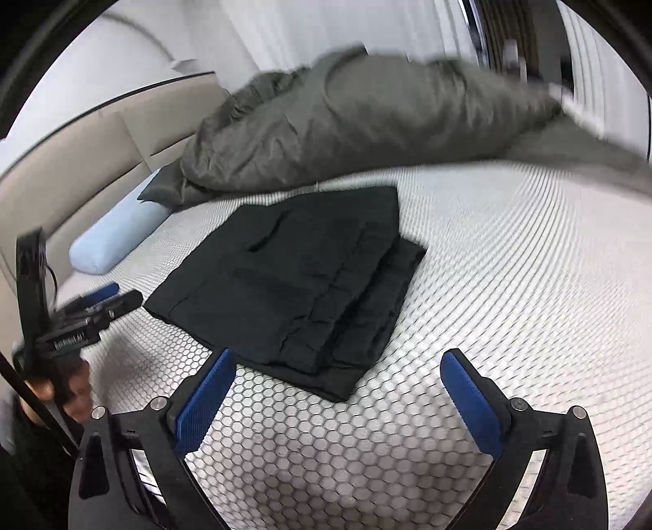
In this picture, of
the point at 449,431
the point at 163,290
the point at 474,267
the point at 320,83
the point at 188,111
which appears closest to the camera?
the point at 449,431

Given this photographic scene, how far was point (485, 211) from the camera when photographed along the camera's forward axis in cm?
26.3

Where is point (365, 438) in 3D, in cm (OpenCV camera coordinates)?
(1.8, 9.3, 12.0)

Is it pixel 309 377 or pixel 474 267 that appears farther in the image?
pixel 474 267

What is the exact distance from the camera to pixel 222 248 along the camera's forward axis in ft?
0.943

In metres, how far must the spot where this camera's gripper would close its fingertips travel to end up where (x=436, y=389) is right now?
0.069

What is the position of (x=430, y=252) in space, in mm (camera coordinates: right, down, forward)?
(95, -23, 230)

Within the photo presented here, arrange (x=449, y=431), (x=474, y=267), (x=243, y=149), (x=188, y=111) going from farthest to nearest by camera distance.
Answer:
(x=188, y=111)
(x=243, y=149)
(x=474, y=267)
(x=449, y=431)

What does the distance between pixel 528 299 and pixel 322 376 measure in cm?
17.3

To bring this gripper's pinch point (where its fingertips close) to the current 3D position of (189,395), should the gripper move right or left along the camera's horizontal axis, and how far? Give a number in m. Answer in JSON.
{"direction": "left", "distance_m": 0.052}

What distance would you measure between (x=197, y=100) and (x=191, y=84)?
0.148 meters

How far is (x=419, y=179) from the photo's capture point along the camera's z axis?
37.4 centimetres

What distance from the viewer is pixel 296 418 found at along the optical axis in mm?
138

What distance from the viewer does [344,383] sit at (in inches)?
5.53

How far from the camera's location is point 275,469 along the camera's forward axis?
11.4 cm

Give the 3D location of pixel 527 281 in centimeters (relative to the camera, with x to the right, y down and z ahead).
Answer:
(17.1, 0.5, 17.1)

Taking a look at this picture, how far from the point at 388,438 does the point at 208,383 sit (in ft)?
0.330

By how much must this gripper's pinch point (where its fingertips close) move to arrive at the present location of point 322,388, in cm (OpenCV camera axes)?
(-0.8, 3.2, 1.3)

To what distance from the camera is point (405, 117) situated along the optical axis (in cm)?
37.6

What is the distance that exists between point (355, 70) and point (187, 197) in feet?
1.919

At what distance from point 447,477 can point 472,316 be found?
116mm

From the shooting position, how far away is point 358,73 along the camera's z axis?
393 mm

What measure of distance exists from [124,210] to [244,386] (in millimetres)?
802

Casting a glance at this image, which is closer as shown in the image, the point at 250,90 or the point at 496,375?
the point at 496,375

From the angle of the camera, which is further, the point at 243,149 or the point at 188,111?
the point at 188,111

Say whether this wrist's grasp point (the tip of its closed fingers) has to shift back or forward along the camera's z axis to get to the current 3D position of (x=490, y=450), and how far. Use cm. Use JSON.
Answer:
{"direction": "back", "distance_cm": 7.5}

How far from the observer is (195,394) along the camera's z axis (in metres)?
0.072
